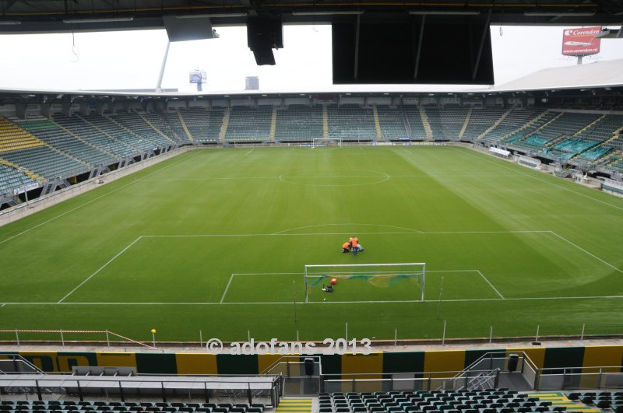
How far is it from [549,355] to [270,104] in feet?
228

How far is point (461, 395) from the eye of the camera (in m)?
10.1

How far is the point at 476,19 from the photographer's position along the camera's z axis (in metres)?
7.98

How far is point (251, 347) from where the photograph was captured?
40.0 feet

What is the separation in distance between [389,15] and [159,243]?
748 inches

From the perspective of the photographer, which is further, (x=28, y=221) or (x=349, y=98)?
(x=349, y=98)

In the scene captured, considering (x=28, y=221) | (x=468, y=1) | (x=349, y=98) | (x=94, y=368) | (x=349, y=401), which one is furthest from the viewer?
(x=349, y=98)

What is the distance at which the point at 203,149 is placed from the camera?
64875 mm

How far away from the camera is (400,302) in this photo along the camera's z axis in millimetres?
17016

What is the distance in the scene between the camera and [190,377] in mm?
11141

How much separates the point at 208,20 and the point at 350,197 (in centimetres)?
2514

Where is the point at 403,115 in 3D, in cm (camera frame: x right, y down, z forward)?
(1591, -1571, 7462)

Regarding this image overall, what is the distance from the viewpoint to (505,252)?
21453 millimetres

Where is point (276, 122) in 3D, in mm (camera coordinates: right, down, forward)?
(-5959, -14145, 72812)

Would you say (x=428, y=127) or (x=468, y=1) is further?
(x=428, y=127)

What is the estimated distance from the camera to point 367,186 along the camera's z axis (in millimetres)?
36594

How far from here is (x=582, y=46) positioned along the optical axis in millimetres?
69688

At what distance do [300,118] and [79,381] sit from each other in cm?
6652

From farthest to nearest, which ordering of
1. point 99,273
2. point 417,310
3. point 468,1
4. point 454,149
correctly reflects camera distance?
point 454,149
point 99,273
point 417,310
point 468,1

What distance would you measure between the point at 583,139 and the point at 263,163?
34.9 m

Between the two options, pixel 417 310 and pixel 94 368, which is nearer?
pixel 94 368

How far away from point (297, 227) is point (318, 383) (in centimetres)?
1454

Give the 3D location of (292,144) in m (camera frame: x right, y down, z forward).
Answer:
(-3.02, -9.88, 68.62)
